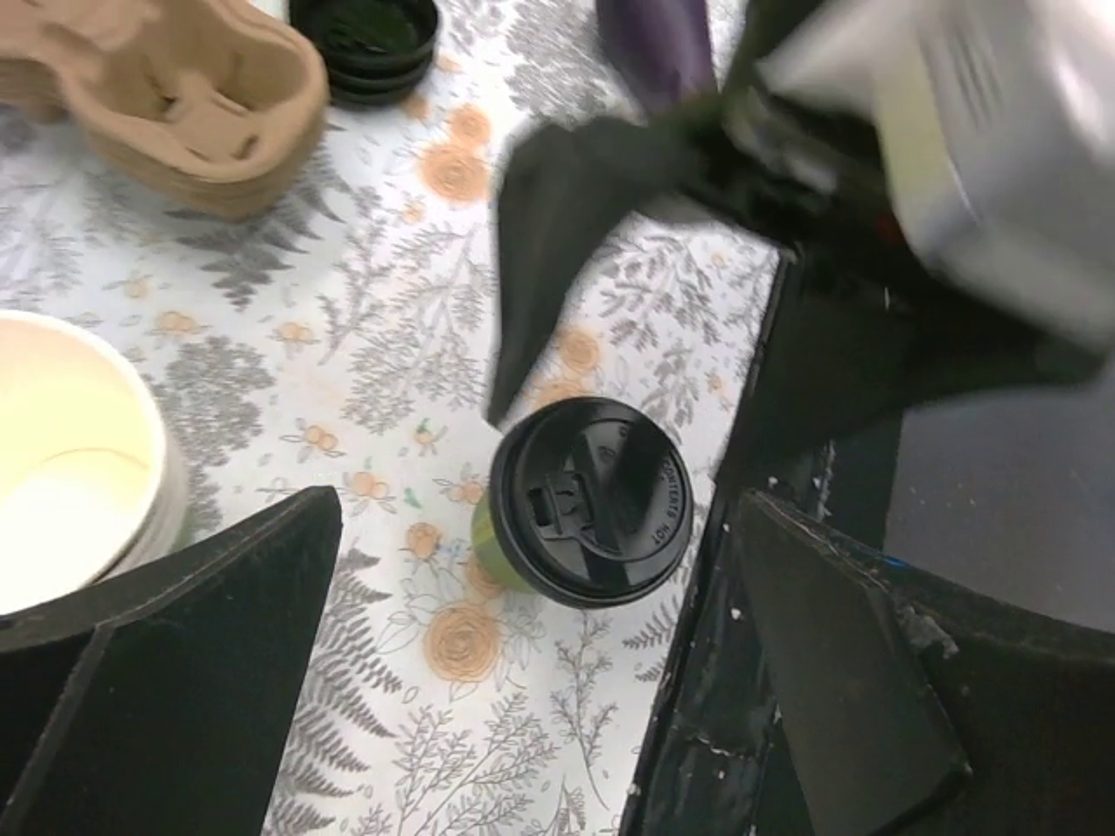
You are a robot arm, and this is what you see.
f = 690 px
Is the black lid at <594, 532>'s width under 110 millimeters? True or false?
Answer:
True
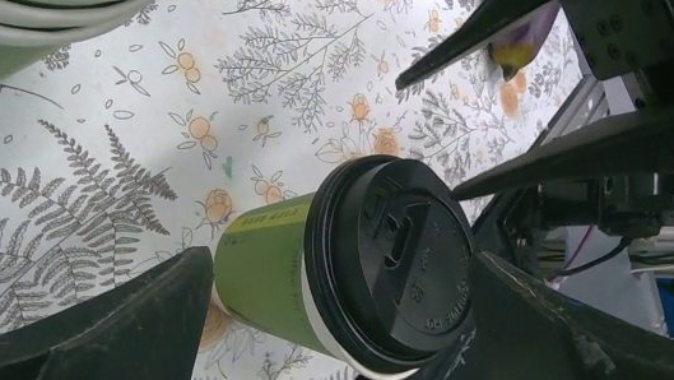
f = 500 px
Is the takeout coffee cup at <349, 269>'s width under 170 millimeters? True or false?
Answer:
True
